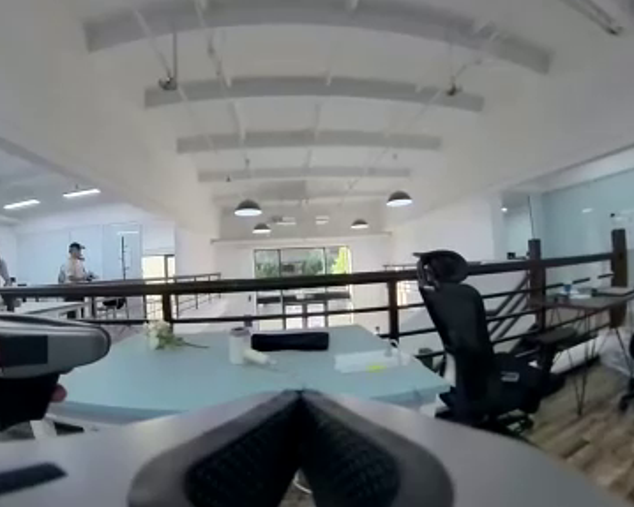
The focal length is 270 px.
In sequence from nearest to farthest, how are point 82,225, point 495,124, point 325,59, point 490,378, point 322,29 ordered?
point 490,378 → point 322,29 → point 325,59 → point 495,124 → point 82,225

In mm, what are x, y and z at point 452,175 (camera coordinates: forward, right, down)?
(5132, 2835, -1614)

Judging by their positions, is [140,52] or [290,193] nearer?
[140,52]

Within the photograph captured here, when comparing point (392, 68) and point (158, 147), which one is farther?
point (158, 147)

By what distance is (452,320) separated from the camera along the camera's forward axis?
3.819ft

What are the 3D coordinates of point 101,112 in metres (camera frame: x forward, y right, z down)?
(2.729, -2.880, -1.916)

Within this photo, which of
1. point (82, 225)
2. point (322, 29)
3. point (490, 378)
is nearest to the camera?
point (490, 378)

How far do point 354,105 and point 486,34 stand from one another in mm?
2295

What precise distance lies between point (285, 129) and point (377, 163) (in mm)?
2198

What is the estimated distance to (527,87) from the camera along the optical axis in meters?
3.053

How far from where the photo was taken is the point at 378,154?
5.541m

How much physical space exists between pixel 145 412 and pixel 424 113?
5361 millimetres

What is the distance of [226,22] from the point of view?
2.061 meters

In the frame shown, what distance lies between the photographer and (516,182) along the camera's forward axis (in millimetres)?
3612

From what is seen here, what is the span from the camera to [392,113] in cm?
443.1

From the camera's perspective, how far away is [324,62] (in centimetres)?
316.6

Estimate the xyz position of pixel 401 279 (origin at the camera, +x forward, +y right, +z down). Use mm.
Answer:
(1640, 535, 167)

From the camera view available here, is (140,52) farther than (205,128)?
No

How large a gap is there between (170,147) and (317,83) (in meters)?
3.060

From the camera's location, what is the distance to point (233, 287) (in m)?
1.510

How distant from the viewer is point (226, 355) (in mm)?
917

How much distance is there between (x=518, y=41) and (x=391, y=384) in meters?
4.176

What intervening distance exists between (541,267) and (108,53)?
4.936 metres
